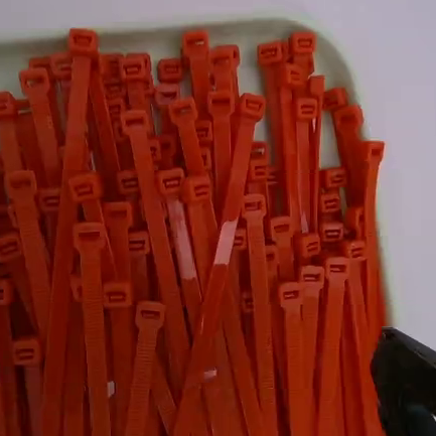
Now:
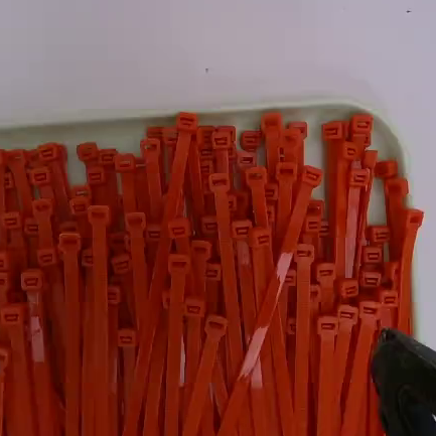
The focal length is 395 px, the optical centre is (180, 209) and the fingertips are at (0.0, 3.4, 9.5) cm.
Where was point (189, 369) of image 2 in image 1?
[120, 377]
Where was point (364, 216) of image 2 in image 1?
[315, 157]
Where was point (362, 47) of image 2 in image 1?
out of view
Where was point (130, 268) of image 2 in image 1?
[20, 251]
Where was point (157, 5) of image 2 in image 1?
out of view
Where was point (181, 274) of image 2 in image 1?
[94, 250]
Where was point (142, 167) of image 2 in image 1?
[27, 113]
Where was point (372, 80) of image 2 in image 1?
out of view
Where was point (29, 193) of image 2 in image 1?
out of view
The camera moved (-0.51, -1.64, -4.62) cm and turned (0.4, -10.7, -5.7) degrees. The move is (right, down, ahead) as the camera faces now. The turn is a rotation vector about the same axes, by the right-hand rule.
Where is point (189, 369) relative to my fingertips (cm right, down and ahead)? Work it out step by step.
Same point in image 1: (120, 377)
Lens distortion: small, but the shift is too small to rely on once the turn is undone
Depth by eye ≈ 17.6 cm
Right of the camera = (x − centre x) × depth ÷ focal length = (189 − 180) × 17.6 ÷ 395 = 0.4 cm
Down from the camera = (y − centre y) × depth ÷ focal length = (369 − 209) × 17.6 ÷ 395 = 7.1 cm
From the fingertips = (right, down, depth) − fingertips = (0.4, 7.1, 17.6) − (0.0, 3.4, 9.5) = (0.4, 3.7, 8.1) cm
Is that point where the fingertips would close? no
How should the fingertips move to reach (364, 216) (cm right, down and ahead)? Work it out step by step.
Same point in image 1: (315, 157)
Lens distortion: small
Corrected for the turn = (315, 157) rotated by (-0.4, 10.7, 5.7) degrees = (409, 174)
Disparity in x = 409 − 364 = 45 px
Pixels from centre = 409 − 180 = 229 px
Depth = (focal length × move right − pixels from centre × move ahead) ÷ disparity = (395 × (-0.51) − 229 × (-4.62)) ÷ 45 = (-201.45 − (-1057.98)) ÷ 45 = 856.53 ÷ 45 = 19.0 cm
Right of the camera = (x − centre x) × depth ÷ focal length = (364 − 180) × 19.0 ÷ 395 = 8.9 cm
Down from the camera = (y − centre y) × depth ÷ focal length = (216 − 209) × 19.0 ÷ 395 = 0.3 cm
From the fingertips = (right, down, depth) − fingertips = (8.9, 0.3, 19.0) − (0.0, 3.4, 9.5) = (8.9, -3.1, 9.5) cm
Is that point where the fingertips would close? no
